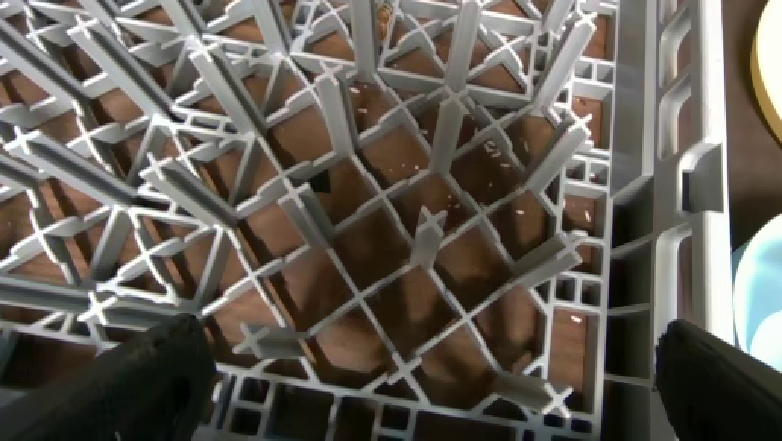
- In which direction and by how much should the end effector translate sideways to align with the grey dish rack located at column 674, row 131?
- Right: 11.6 centimetres.
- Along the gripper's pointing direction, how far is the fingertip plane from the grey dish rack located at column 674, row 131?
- 14.9 centimetres.
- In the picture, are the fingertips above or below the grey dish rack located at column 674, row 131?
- Below.
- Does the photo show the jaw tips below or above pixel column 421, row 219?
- Below.
